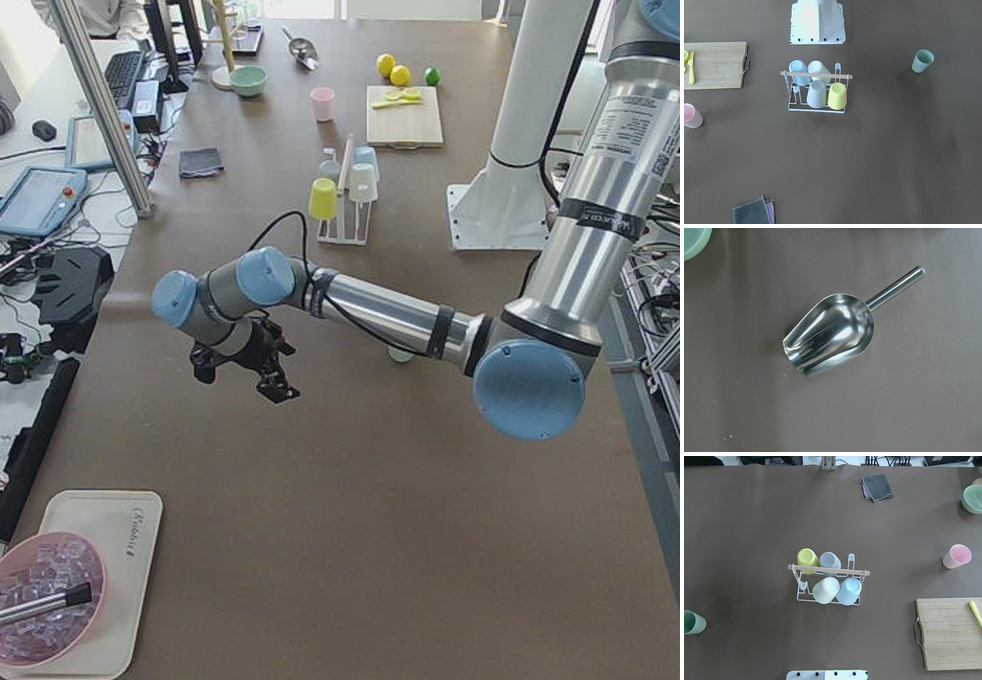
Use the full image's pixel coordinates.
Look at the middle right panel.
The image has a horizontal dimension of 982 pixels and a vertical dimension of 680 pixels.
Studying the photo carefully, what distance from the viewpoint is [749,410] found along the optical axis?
1.240ft

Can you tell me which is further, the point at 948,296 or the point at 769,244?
the point at 948,296

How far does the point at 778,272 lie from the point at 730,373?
17.7 centimetres

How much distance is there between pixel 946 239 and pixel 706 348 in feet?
1.41

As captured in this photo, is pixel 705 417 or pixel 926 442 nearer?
pixel 705 417

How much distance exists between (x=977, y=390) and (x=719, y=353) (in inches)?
17.04

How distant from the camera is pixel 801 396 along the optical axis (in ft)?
1.26

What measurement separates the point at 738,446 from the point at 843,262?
1.123ft

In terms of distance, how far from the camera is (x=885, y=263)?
15.16 inches

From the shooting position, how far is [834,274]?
14.97 inches

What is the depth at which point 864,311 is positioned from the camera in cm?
34.3

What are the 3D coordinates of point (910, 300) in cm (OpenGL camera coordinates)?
(12.8, 6.5, -39.0)

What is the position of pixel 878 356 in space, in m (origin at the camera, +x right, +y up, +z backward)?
(0.075, -0.027, -0.390)

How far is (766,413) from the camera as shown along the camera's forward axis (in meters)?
0.38

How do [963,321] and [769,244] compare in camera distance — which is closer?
[769,244]

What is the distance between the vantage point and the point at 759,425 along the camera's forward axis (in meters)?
0.38

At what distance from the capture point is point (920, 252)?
15.29 inches
